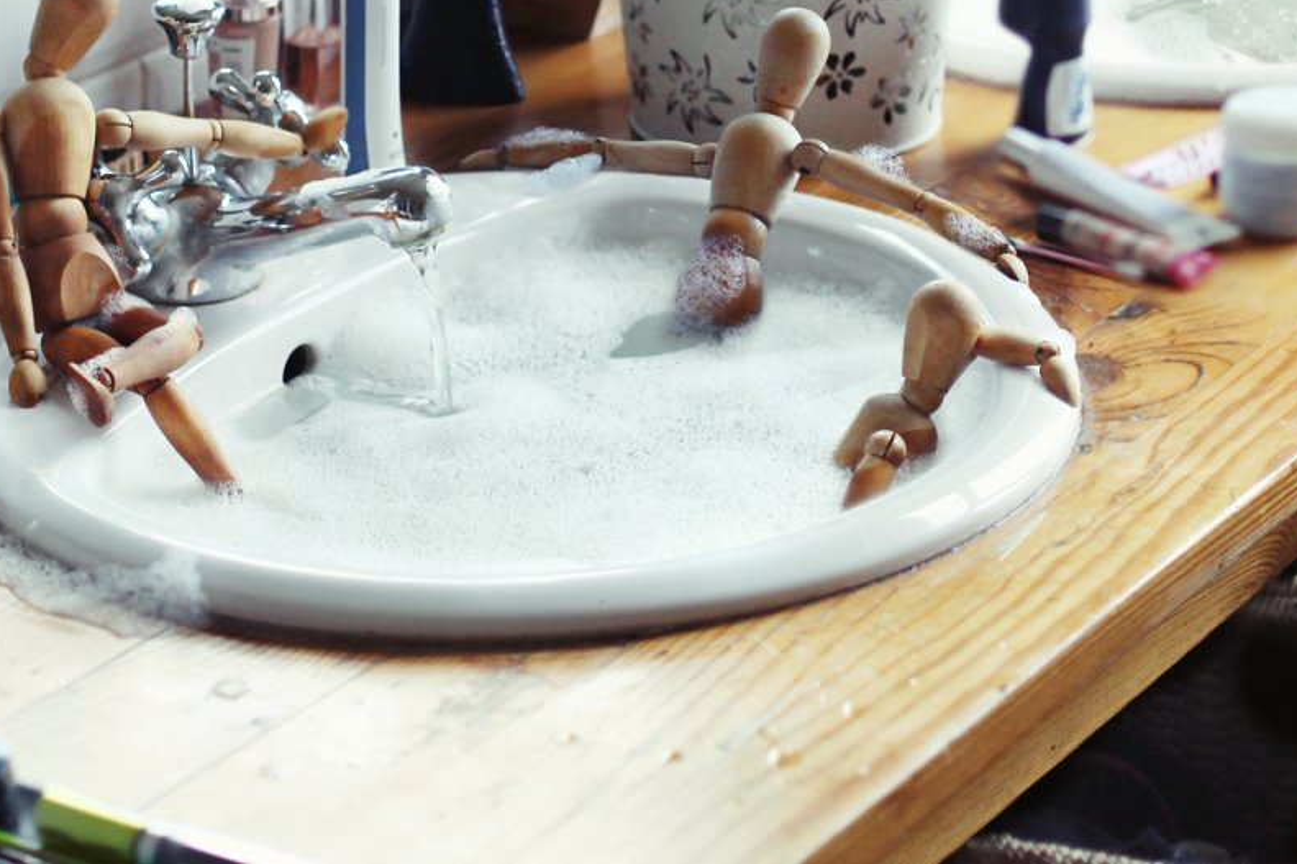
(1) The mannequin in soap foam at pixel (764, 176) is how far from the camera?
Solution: about 243.3cm
